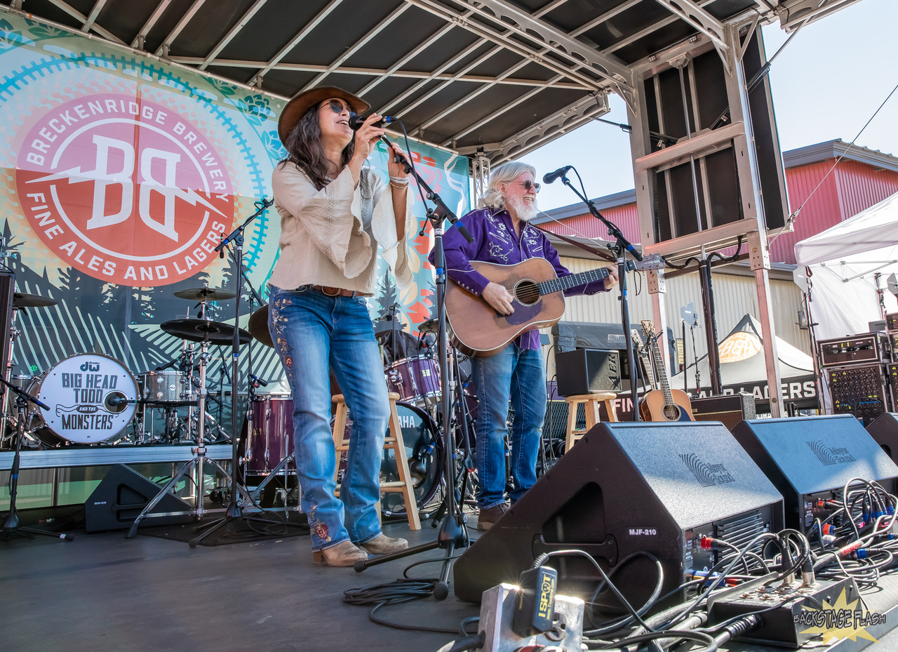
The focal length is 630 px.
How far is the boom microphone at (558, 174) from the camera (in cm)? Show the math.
Edges: (542, 178), (573, 166)
Actual size across the view ≈ 17.3 cm
Size in the image = √((573 - 542)² + (178 - 166)²) = 33 px
Depth = focal length · actual size / size in the image = 630 · 17.3 / 33 = 330.3 cm
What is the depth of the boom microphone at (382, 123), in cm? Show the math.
Edges: (349, 119), (399, 121)
Actual size across the view ≈ 18.0 cm
Size in the image = √((399 - 349)² + (121 - 119)²) = 50 px
Depth = focal length · actual size / size in the image = 630 · 18.0 / 50 = 226.8 cm
